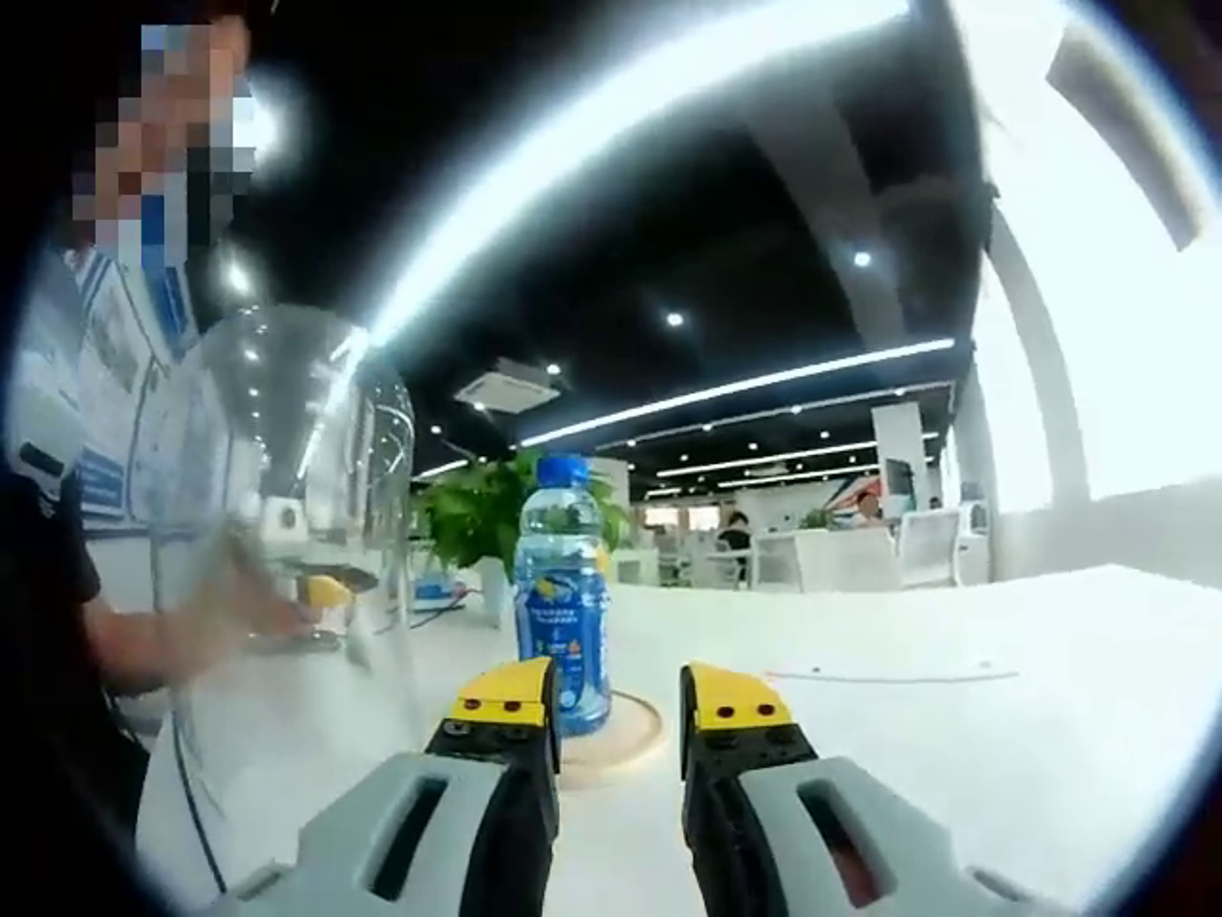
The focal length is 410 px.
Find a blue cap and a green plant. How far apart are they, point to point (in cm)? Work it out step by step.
Blue cap: pixel (558, 469), depth ≈ 28.5 cm
Green plant: pixel (472, 507), depth ≈ 54.5 cm
Offset across the image ≈ 17.9 cm
Depth offset = 54.5 − 28.5 = 26.0 cm
Total distance = √(offset across the image² + depth offset²) = √(17.9² + 26.0²) = 31.6 cm
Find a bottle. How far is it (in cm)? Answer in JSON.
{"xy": [562, 554], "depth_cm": 26.4}
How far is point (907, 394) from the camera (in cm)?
423.2
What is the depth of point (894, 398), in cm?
435.7
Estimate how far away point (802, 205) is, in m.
1.941
